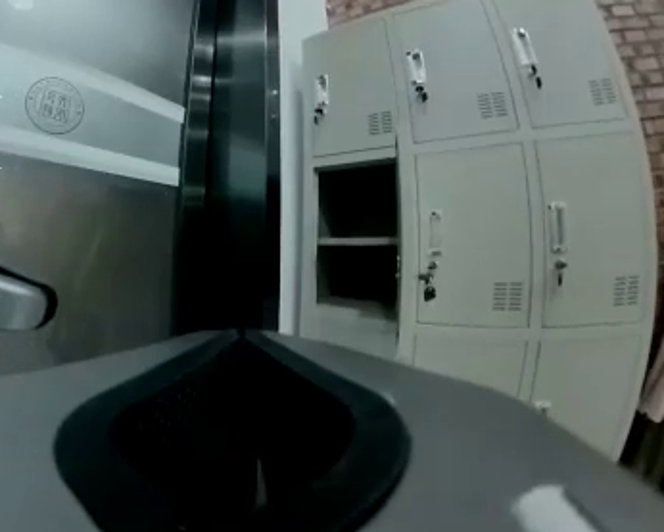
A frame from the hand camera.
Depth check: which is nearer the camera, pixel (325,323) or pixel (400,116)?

pixel (400,116)

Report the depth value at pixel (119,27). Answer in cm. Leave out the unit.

41.7

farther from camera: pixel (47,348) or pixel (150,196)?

pixel (150,196)

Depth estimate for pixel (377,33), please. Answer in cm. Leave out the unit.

71.2

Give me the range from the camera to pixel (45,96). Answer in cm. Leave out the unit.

31.3

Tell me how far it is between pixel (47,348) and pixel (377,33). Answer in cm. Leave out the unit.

117.2

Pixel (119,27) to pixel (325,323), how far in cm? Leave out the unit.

98.1

